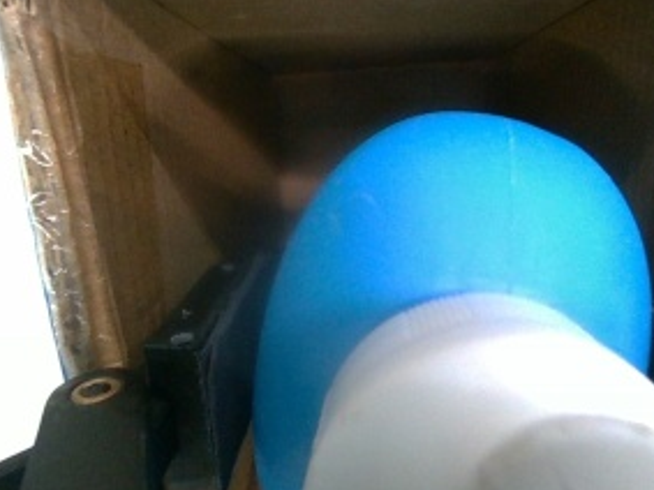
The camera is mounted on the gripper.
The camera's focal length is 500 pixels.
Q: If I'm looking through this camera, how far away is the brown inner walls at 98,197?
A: Approximately 7.2 cm.
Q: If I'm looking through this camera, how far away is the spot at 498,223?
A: Approximately 6.7 cm.
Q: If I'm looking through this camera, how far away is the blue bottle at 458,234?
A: Approximately 6.7 cm.
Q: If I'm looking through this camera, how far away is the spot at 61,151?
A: Approximately 6.5 cm.
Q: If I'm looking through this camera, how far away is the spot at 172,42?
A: Approximately 10.1 cm.
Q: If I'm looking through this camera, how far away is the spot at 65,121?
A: Approximately 6.6 cm.
